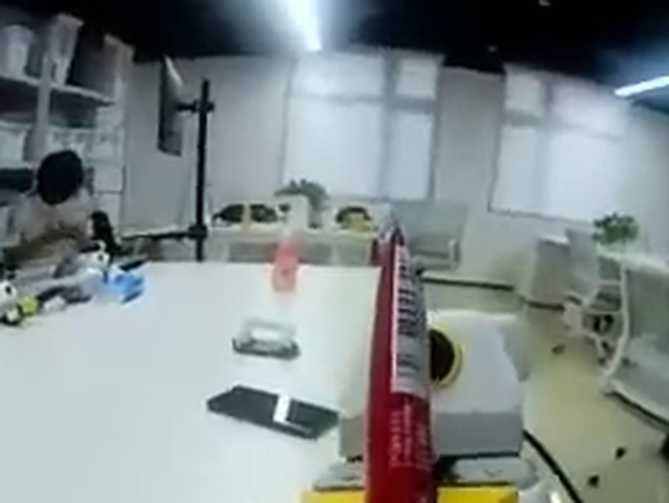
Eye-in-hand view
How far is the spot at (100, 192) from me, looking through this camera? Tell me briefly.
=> Its depth is about 445 centimeters.
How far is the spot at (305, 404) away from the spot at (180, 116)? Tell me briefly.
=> Close to 177 centimeters.
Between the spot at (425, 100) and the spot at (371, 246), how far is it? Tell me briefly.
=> Roughly 219 centimeters in a straight line.
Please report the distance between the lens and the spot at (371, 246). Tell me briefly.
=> About 368 centimeters from the camera.
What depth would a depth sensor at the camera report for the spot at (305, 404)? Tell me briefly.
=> It's about 69 centimeters away.
